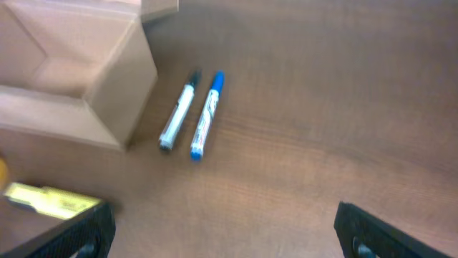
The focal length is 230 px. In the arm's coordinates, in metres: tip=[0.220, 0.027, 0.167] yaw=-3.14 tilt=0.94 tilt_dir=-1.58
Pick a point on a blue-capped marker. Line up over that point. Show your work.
Blue-capped marker: at (205, 120)
Where the gripper would land: (222, 242)
Error right in the picture ≈ -0.025 m
Error up in the picture ≈ 0.144 m
Picture right, in the arm's axes = (cos(yaw), sin(yaw)) = (cos(-3.14), sin(-3.14)) = (-1.000, -0.002)
Picture up, in the arm's axes = (-sin(yaw), cos(yaw)) = (0.002, -1.000)
Move = error right × picture right + error up × picture up = -0.025 × (-1.000, -0.002) + 0.144 × (0.002, -1.000) = (0.025, -0.144) m
New position = tip + move = (0.220, 0.027) + (0.025, -0.144) = (0.245, -0.117) m
Distance to move = √(0.025² + (-0.144)²) = 0.146 m
Already lined up (within 0.02 m)? 0.146 ≥ 0.02, so no
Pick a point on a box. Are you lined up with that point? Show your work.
Box: at (79, 74)
Where the gripper would land: (222, 242)
Error right in the picture ≈ -0.231 m
Error up in the picture ≈ 0.233 m
Picture right, in the arm's axes = (cos(yaw), sin(yaw)) = (cos(-3.14), sin(-3.14)) = (-1.000, -0.002)
Picture up, in the arm's axes = (-sin(yaw), cos(yaw)) = (0.002, -1.000)
Move = error right × picture right + error up × picture up = -0.231 × (-1.000, -0.002) + 0.233 × (0.002, -1.000) = (0.231, -0.233) m
New position = tip + move = (0.220, 0.027) + (0.231, -0.233) = (0.451, -0.206) m
Distance to move = √(0.231² + (-0.233)²) = 0.328 m
Lined up (within 0.02 m)? 0.328 ≥ 0.02, so no
